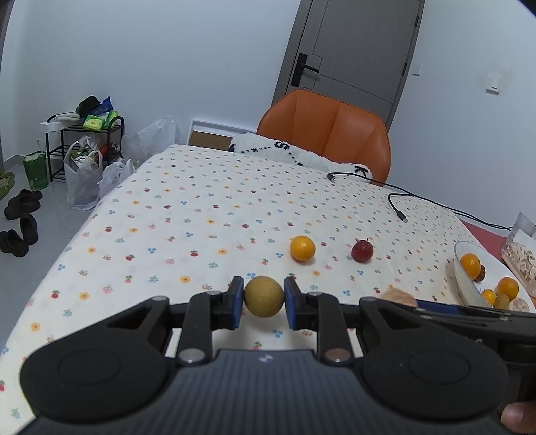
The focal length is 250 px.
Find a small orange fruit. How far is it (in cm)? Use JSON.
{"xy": [469, 262], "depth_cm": 26.1}
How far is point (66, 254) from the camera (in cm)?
16.1
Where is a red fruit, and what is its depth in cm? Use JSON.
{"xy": [361, 251], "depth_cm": 25.5}
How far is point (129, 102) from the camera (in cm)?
140.0
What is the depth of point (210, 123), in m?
1.549
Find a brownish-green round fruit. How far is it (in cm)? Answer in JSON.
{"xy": [263, 293], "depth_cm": 14.0}
